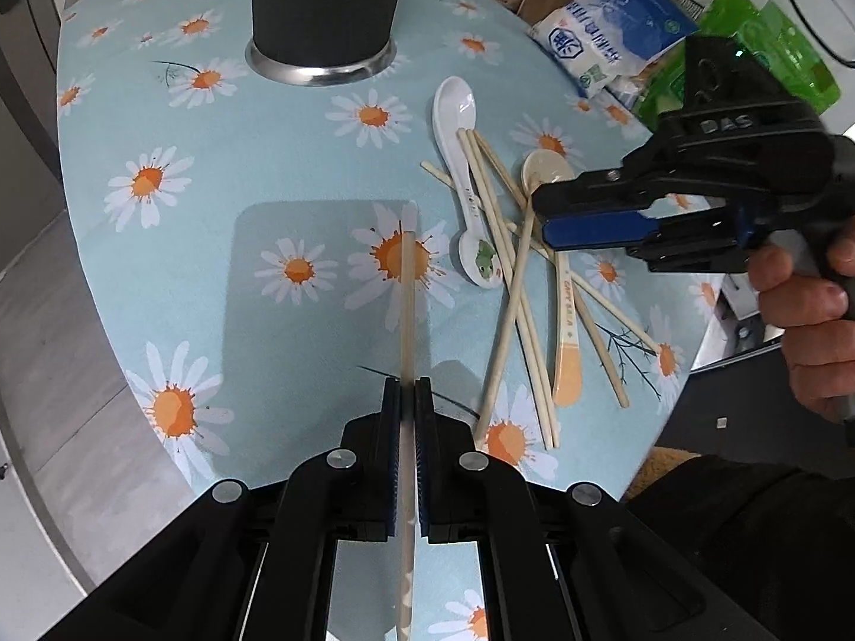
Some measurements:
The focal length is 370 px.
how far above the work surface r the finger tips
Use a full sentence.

The tool tip's height over the work surface is 0.031 m.

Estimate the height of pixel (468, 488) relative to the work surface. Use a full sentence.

Relative to the work surface, the height of pixel (468, 488) is 0.084 m.

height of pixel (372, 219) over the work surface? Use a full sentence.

Relative to the work surface, the height of pixel (372, 219) is 0.000 m.

